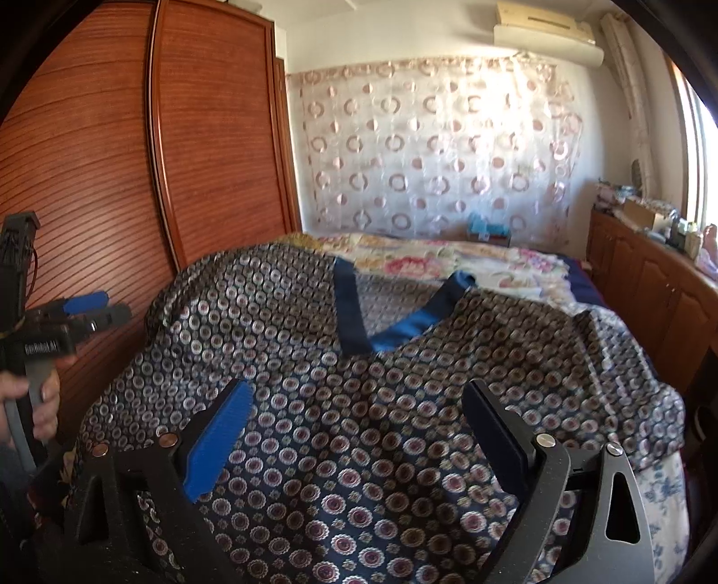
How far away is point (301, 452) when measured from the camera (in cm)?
19.9

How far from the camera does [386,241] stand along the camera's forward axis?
4.739 feet

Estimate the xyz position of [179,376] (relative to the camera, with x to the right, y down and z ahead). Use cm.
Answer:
(-21.5, 8.3, 28.2)

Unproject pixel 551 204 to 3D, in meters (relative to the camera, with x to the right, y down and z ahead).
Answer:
(1.420, -0.753, 1.575)

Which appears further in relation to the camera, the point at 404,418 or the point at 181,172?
the point at 181,172

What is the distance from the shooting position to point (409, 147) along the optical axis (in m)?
1.77

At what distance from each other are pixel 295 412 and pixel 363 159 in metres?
2.08

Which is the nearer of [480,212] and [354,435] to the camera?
[354,435]

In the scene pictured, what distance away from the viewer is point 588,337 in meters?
0.23

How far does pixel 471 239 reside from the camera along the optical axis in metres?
1.82

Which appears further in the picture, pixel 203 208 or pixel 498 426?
pixel 203 208

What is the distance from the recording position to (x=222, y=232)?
969 millimetres

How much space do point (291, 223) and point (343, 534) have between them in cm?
142.5

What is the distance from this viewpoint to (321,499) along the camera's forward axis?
0.16m

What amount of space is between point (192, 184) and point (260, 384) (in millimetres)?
863

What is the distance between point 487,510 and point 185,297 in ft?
1.32

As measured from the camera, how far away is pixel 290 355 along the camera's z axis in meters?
0.31

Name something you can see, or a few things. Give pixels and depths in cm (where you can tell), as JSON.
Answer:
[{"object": "wooden cabinet", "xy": [651, 288]}, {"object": "floral bedspread", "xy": [449, 261], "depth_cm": 119.9}]
